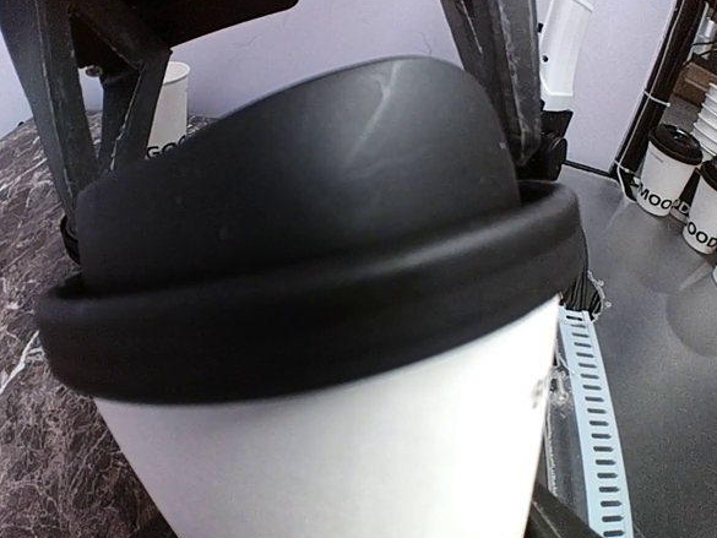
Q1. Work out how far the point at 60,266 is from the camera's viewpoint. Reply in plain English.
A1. Relative to the camera, the point at 60,266 sits at a depth of 31.8 cm.

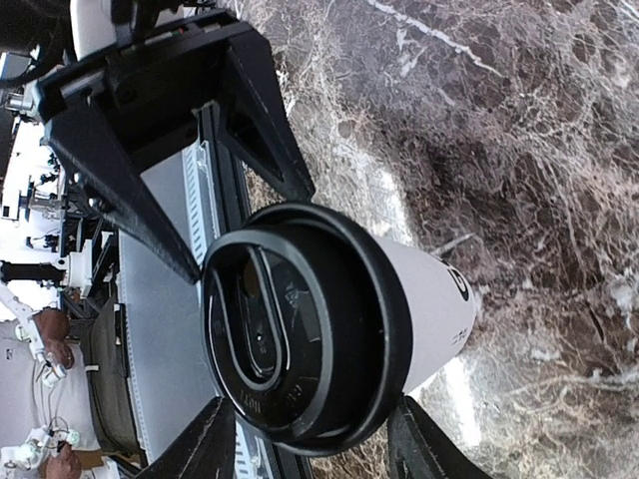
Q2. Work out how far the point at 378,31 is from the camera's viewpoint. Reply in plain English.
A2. Relative to the camera, the point at 378,31 sits at a depth of 23.1 cm.

